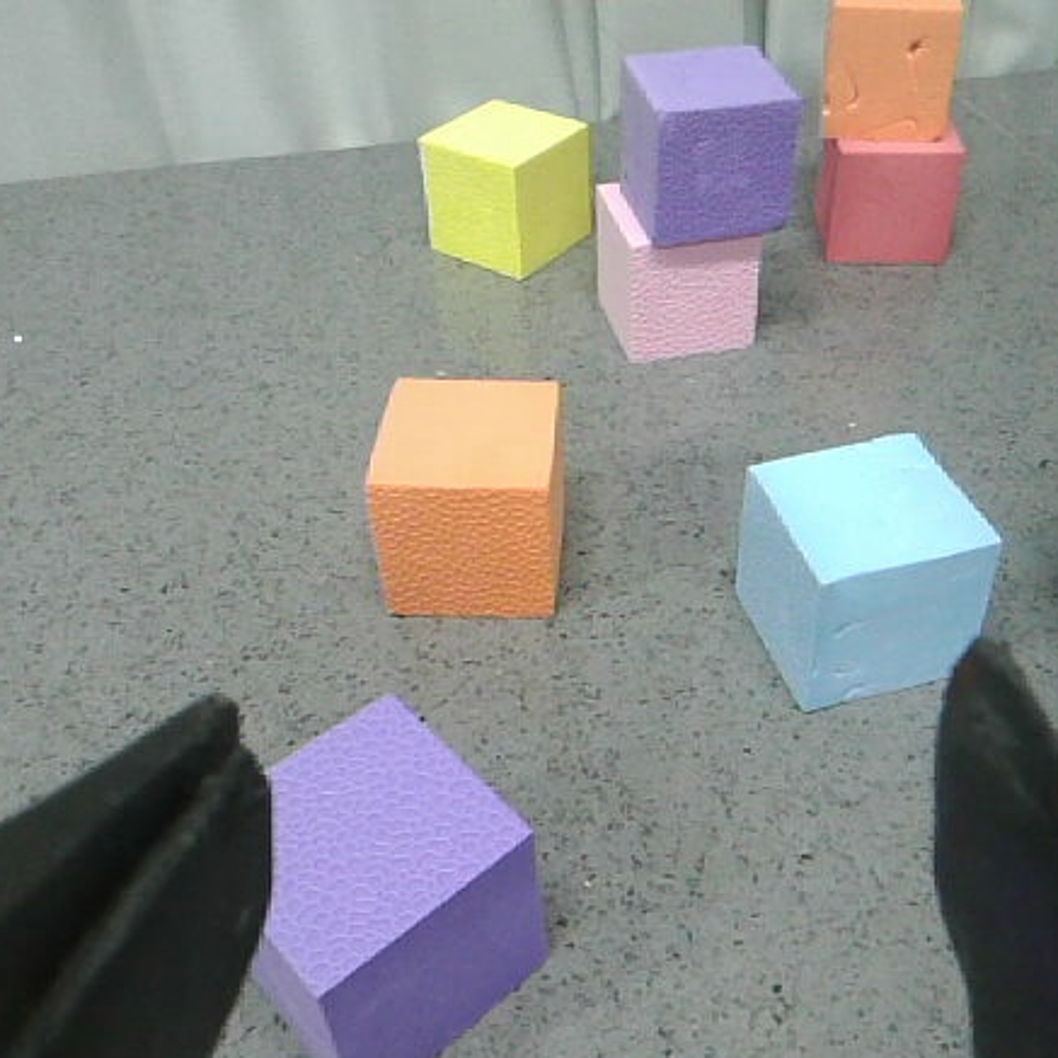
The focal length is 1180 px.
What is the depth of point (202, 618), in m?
0.417
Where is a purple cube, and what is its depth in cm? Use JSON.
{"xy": [403, 921], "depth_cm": 26.5}
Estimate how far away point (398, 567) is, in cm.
40.1
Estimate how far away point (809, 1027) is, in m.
0.307
